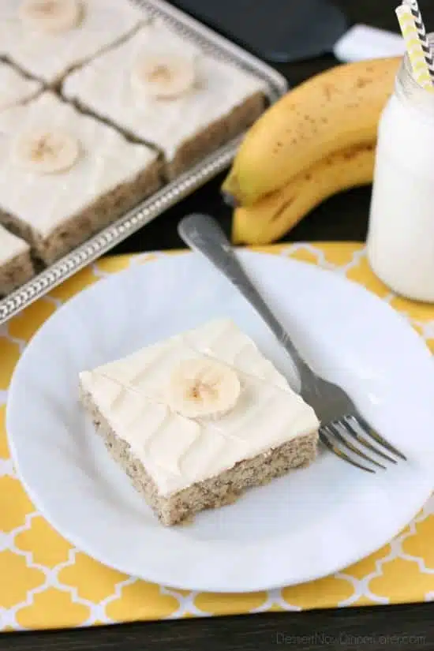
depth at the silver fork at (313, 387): 71.0 cm
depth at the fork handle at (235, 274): 75.0 cm
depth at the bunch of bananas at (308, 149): 77.8 cm
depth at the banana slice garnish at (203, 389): 67.3 cm
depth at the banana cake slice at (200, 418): 66.8 cm
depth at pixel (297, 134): 77.3 cm
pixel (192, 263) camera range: 76.1 cm
